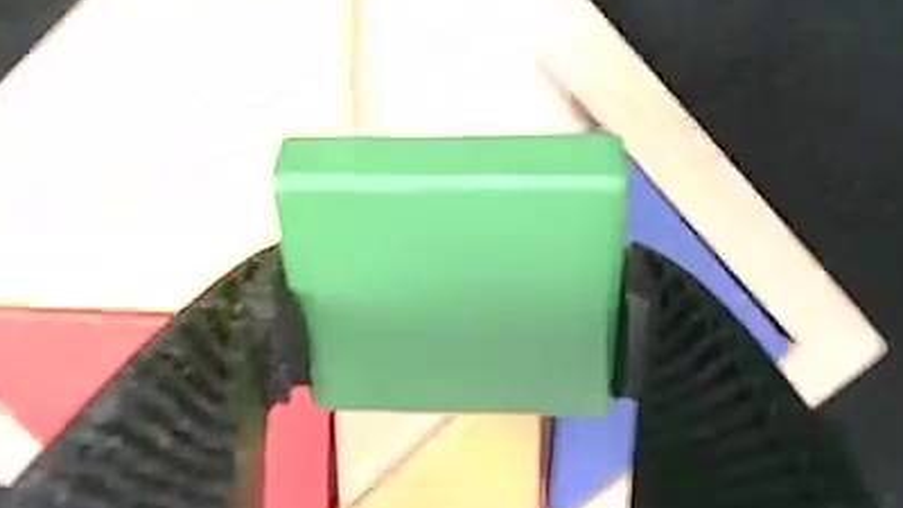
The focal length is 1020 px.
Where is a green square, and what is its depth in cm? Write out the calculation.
Pixel: (445, 256)
Endpoints: (287, 275), (621, 275)
Span in the image = 621 - 287 = 334 px
Real span ~ 3.9 cm
Depth = focal length * real span / span in the image = 1020 * 3.9 / 334 = 11.9 cm
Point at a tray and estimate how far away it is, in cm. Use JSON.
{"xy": [689, 184], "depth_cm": 16.3}
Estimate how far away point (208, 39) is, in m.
0.154
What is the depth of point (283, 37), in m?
0.153
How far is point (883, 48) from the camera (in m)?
0.159
